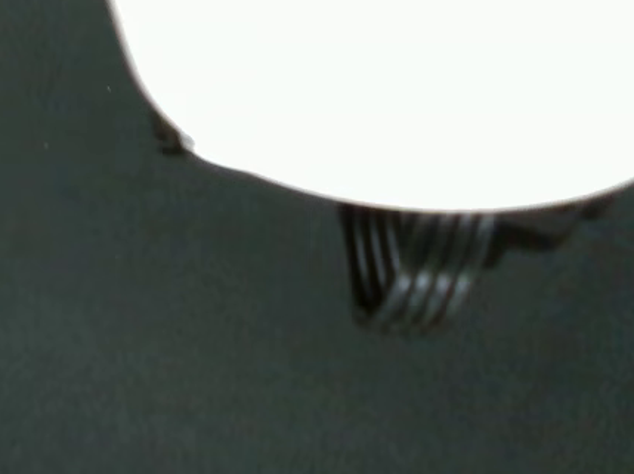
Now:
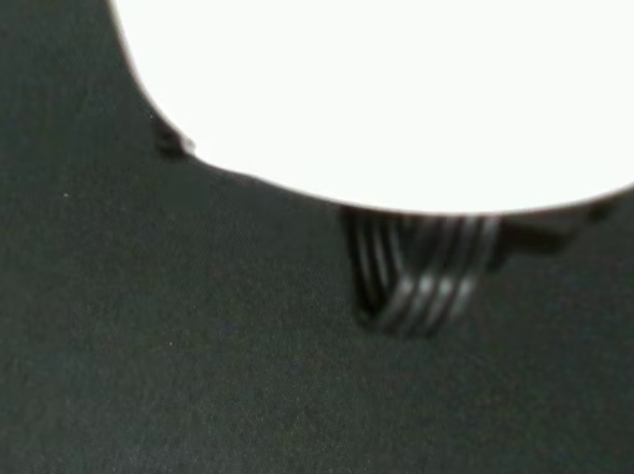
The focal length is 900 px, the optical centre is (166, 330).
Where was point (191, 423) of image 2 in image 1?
[133, 315]
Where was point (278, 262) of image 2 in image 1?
[200, 195]
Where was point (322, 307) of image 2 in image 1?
[232, 230]
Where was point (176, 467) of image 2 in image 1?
[121, 348]
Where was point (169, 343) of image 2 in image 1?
[119, 255]
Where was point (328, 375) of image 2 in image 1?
[235, 281]
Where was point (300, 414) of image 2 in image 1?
[213, 309]
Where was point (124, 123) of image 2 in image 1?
[92, 91]
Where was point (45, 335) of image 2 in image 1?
[28, 248]
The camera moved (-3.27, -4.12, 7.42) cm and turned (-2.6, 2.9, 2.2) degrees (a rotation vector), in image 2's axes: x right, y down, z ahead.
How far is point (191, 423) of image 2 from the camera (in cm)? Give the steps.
Same point in image 1: (133, 315)
Lens distortion: small
Without the rotation = (133, 315) rotated by (2.6, -2.9, -2.2) degrees = (86, 276)
Disparity in y = 276 - 423 = -147 px
Pixels from centre = 276 - 330 = -54 px
Depth = (focal length * move down - pixels from centre * move ahead) / disparity = (900 * (-4.12) - (-54) * 7.42) / (-147) = (-3708 - (-400.68)) / (-147) = -3307.32 / (-147) = 22.5 cm
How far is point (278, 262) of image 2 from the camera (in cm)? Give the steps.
Same point in image 1: (200, 195)
Lens distortion: small
Without the rotation = (200, 195) rotated by (2.6, -2.9, -2.2) degrees = (148, 153)
Disparity in x = 148 - 278 = -130 px
Pixels from centre = 148 - 166 = -18 px
Depth = (focal length * move right - pixels from centre * move ahead) / disparity = (900 * (-3.27) - (-18) * 7.42) / (-130) = (-2943 - (-133.56)) / (-130) = -2809.44 / (-130) = 21.6 cm
